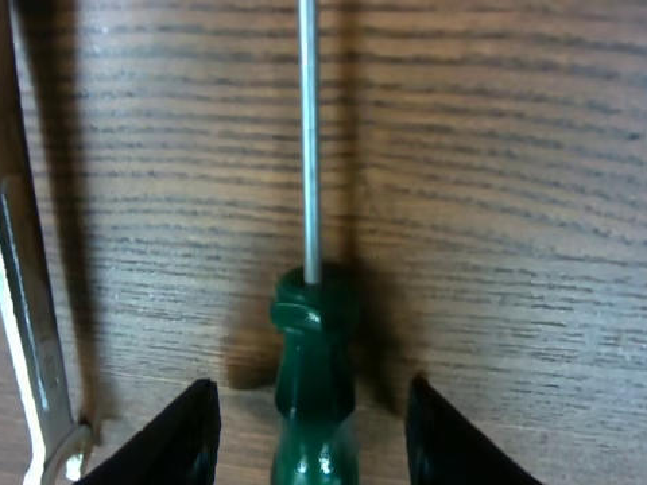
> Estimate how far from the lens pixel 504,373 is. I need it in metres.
0.092 metres.
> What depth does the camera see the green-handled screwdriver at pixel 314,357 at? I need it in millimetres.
79 millimetres.
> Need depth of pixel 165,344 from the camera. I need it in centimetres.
9.8 centimetres.
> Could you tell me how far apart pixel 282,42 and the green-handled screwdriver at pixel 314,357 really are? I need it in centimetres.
5.4 centimetres.
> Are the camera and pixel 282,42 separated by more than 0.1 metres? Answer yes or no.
No.
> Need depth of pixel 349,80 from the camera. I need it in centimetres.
7.0 centimetres.
